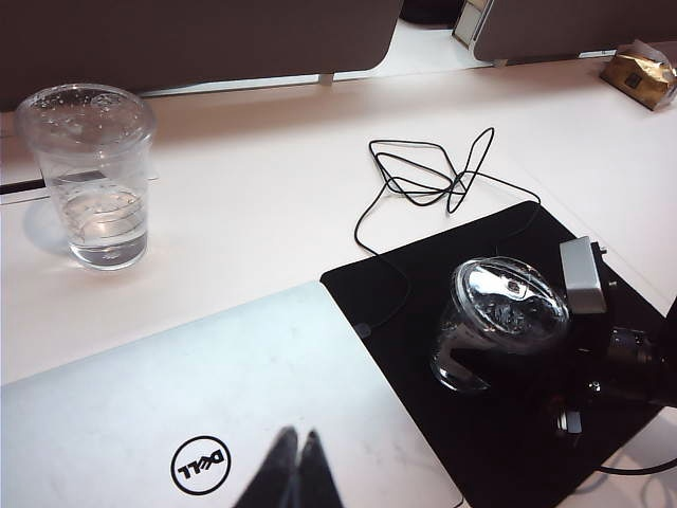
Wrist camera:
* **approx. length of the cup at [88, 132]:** 15.7 centimeters
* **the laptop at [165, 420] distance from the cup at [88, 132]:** 21.9 centimeters
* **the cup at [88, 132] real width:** 8.3 centimeters
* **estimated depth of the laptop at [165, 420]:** 35.4 centimeters
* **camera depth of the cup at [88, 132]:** 35.5 centimeters
